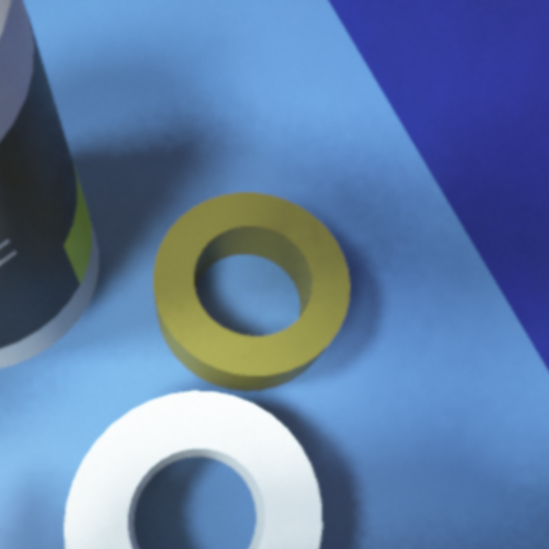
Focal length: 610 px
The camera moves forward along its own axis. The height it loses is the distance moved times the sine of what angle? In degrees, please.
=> 66
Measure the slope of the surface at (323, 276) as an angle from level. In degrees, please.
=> 0
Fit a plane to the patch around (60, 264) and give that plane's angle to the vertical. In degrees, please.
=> 0
